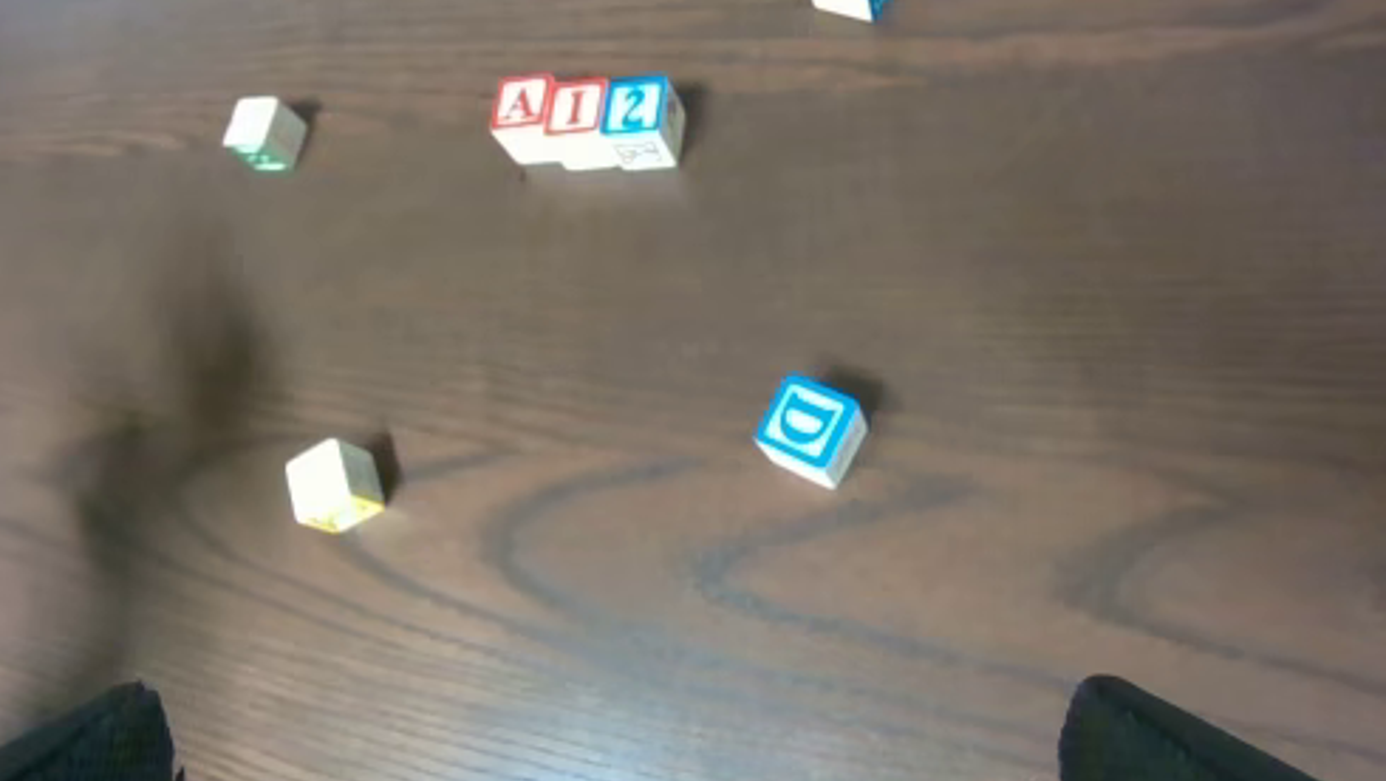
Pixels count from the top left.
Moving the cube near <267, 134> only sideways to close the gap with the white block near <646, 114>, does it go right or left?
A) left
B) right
B
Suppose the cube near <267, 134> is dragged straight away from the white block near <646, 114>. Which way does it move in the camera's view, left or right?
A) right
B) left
B
